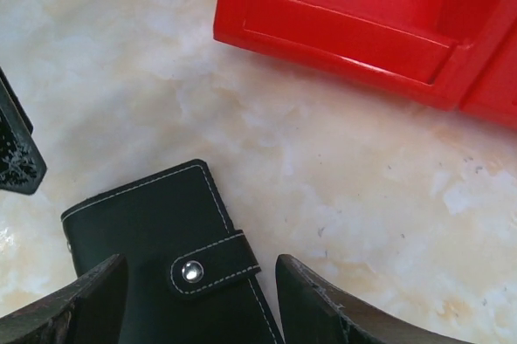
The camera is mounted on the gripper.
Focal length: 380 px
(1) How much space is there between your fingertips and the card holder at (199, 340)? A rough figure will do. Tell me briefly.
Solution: The distance separating the card holder at (199, 340) from the fingertips is 4 centimeters.
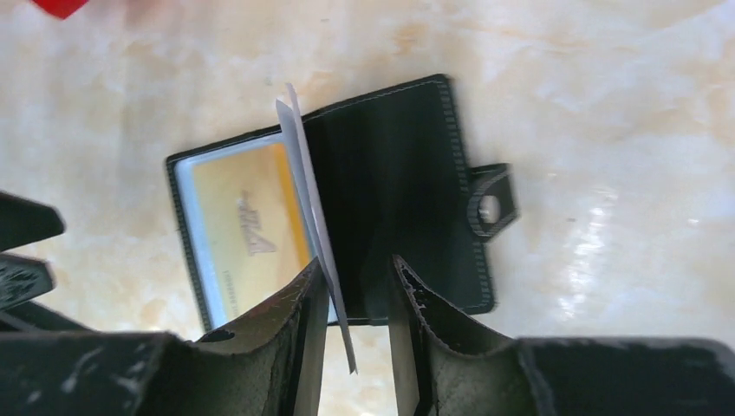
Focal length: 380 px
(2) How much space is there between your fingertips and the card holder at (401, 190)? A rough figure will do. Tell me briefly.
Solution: The distance separating the card holder at (401, 190) from the fingertips is 4 centimeters.
